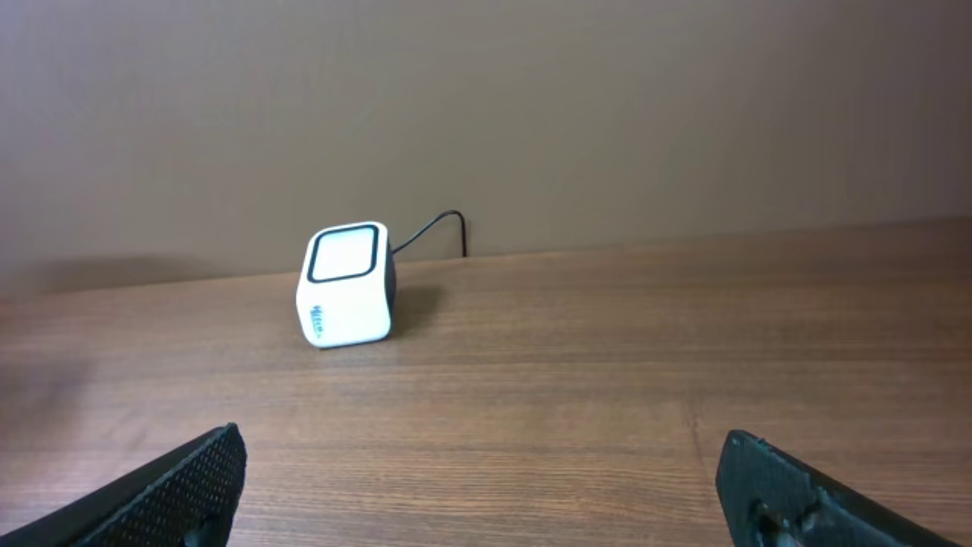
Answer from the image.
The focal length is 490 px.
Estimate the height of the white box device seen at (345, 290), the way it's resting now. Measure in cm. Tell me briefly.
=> It stands 8.6 cm high.
